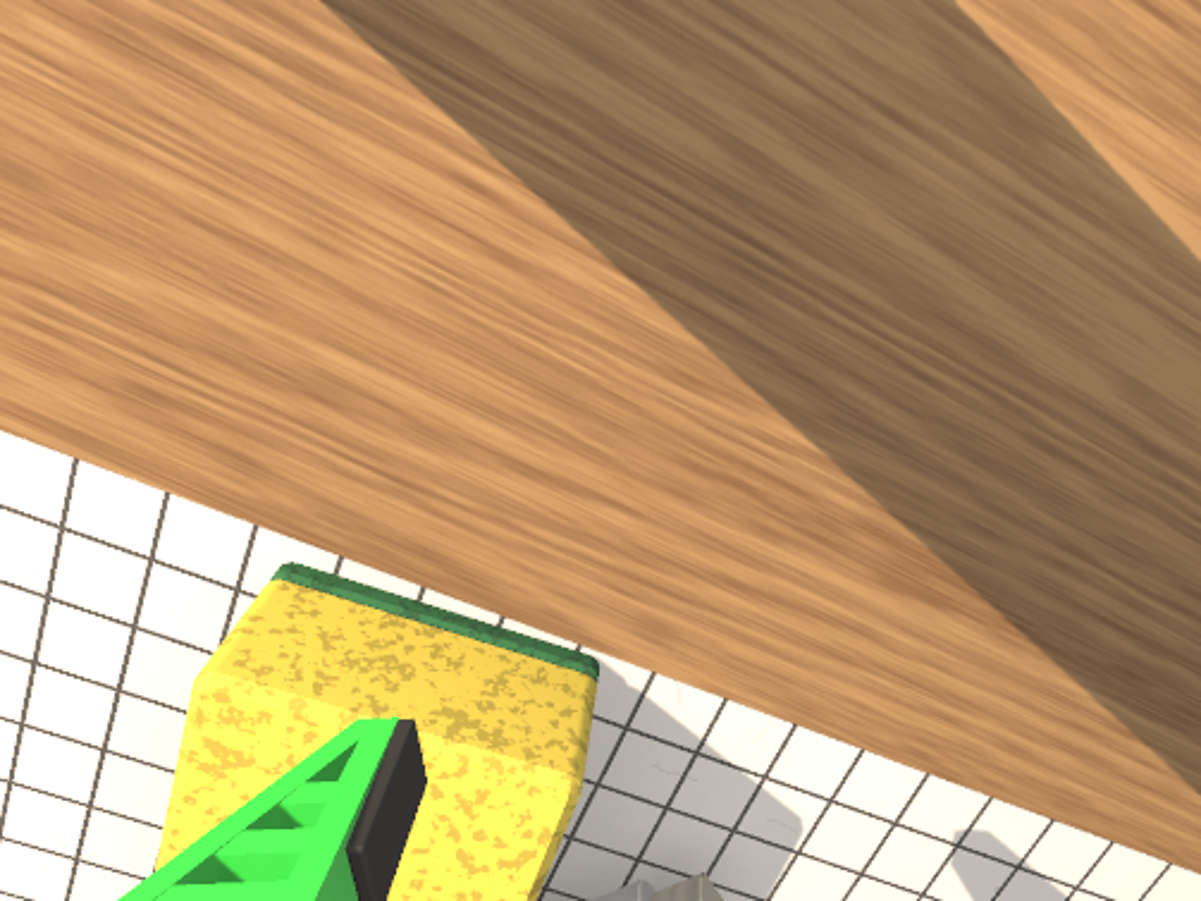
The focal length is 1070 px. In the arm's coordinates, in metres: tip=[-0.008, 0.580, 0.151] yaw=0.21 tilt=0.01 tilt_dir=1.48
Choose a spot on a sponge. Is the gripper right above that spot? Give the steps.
Sponge: pixel (466, 828)
Where the gripper would land: (772, 463)
Offset right in the picture: about -0.054 m
Offset up in the picture: about -0.047 m
Picture right, in the arm's axes = (cos(yaw), sin(yaw)) = (cos(0.21), sin(0.21)) = (0.978, 0.208)
Picture up, in the arm's axes = (-sin(yaw), cos(yaw)) = (-0.208, 0.978)
Move = offset right * picture right + offset up * picture up = -0.054 * (0.978, 0.208) + (-0.047) * (-0.208, 0.978) = (-0.043, -0.057) m
Target = tip + move = (-0.008, 0.580) + (-0.043, -0.057) = (-0.051, 0.523) m
Distance to move = sqrt((-0.043)^2 + (-0.057)^2) = 0.071 m
Lined up (within 0.02 m)? 0.071 >= 0.02, so no
